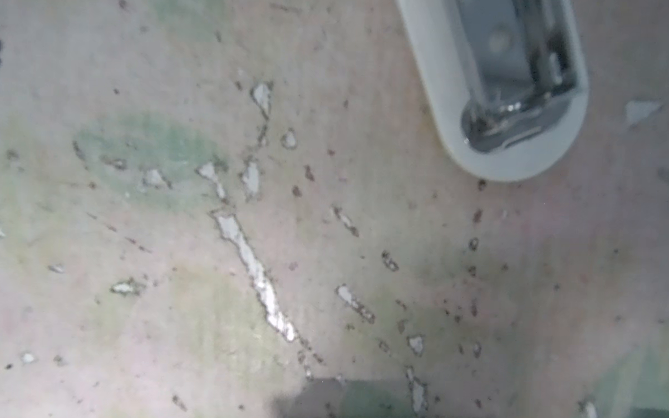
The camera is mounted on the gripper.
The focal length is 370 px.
(1) Distance, point <522, 396> to point <13, 333>?
A. 6.7 cm B. 12.9 cm
Solution: B
(2) What's the distance between point <108, 384> and point <559, 44>?
A. 12.4 cm B. 26.3 cm
Solution: A
(3) Pick the nearer of point <364, 186> and point <559, 44>.
A. point <559, 44> B. point <364, 186>
Solution: A
(4) Range to point <522, 396>?
A. 7.9 cm B. 5.2 cm C. 12.0 cm
Solution: A
(5) What distance separates point <298, 217> from the camera?
A. 8.7 cm B. 23.9 cm C. 14.4 cm D. 5.3 cm
Solution: A
